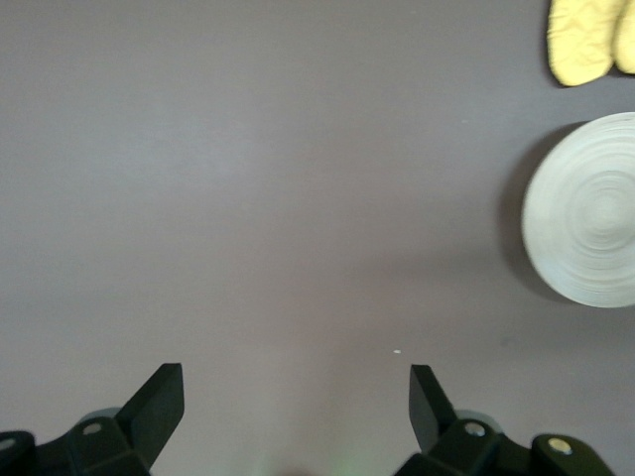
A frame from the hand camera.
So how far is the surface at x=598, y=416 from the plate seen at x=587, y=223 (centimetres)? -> 36.1
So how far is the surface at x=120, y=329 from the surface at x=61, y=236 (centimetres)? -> 18.0
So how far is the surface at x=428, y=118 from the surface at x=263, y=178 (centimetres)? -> 27.3
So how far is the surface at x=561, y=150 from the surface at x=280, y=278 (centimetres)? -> 47.3
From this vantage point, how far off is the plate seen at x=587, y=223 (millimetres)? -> 617
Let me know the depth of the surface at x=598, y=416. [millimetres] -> 690
